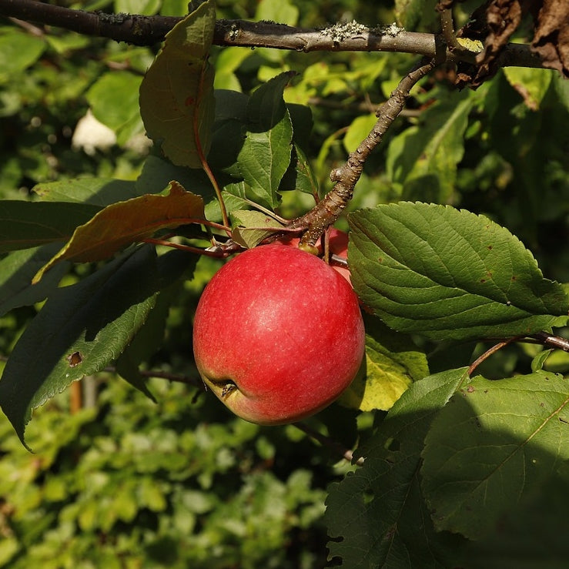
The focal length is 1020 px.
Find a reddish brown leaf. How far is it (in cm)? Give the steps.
Pixel: (129, 225)
Edge pixels: (34, 277), (199, 195)
Size in pixels = sqrt((199 - 34)^2 + (277 - 195)^2) = 184 px
Real size ≈ 6.9 cm
Distance = focal length * real size / size in pixels = 1020 * 6.9 / 184 = 38.2 cm
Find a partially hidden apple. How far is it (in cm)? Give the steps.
Pixel: (278, 334)
Edge pixels: (275, 423), (281, 243)
Size in pixels = sqrt((281 - 275)^2 + (423 - 243)^2) = 180 px
Real size ≈ 7.0 cm
Distance = focal length * real size / size in pixels = 1020 * 7.0 / 180 = 39.7 cm
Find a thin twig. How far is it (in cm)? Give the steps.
Pixel: (356, 161)
Edge pixels: (302, 244), (432, 59)
Size in pixels = sqrt((432 - 302)^2 + (244 - 59)^2) = 226 px
Real size ≈ 9.1 cm
Distance = focal length * real size / size in pixels = 1020 * 9.1 / 226 = 41.1 cm
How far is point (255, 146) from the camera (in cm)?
45.9
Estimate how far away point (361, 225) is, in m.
0.404
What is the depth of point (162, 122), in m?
0.417
